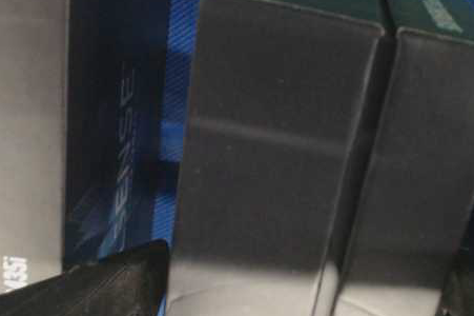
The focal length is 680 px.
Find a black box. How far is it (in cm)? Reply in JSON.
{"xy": [292, 57], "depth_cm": 11.4}
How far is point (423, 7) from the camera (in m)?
0.135
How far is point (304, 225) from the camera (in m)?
0.129
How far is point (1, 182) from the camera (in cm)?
13.2
